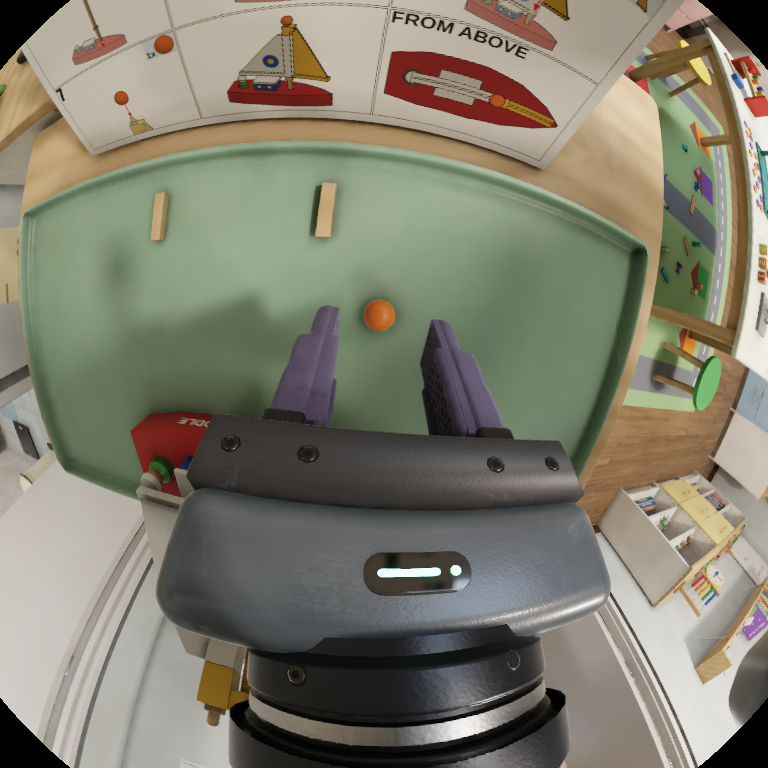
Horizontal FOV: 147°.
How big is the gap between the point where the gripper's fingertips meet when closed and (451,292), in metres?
0.091

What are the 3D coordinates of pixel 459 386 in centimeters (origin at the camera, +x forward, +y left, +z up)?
(10.5, -2.7, -0.1)

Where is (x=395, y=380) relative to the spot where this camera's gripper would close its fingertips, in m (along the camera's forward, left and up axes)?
(0.084, -0.010, -0.022)

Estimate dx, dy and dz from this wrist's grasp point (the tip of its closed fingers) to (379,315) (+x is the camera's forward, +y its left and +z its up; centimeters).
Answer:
(4.4, 0.2, 2.1)

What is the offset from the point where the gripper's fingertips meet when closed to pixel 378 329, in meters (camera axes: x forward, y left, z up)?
(0.052, 0.003, 0.013)

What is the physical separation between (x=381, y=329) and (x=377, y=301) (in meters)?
0.020

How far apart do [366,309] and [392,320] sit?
1.9cm

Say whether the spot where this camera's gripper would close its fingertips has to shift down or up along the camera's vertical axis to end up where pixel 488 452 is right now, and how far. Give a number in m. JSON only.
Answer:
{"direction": "down", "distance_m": 0.041}

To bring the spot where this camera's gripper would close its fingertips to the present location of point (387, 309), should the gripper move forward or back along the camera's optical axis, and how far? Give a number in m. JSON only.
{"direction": "forward", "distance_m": 0.046}

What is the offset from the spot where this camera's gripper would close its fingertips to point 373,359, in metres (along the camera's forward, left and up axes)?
(0.076, 0.007, -0.006)

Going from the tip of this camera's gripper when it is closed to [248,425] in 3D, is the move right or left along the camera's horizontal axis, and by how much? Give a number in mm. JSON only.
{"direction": "left", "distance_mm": 30}

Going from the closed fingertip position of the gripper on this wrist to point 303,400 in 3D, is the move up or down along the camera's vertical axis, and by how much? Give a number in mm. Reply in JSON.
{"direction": "down", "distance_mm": 29}

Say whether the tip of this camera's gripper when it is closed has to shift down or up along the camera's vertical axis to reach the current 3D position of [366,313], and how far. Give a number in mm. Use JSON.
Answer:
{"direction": "up", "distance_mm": 24}

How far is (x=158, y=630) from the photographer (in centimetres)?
68.5

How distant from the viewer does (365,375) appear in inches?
9.15

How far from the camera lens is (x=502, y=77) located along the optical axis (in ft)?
0.342

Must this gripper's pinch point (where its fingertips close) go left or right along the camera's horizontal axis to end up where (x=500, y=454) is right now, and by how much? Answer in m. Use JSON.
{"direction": "right", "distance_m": 0.030}

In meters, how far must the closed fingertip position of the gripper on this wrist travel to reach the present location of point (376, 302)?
0.057

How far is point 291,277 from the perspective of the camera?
0.200 metres

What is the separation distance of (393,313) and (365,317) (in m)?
0.019
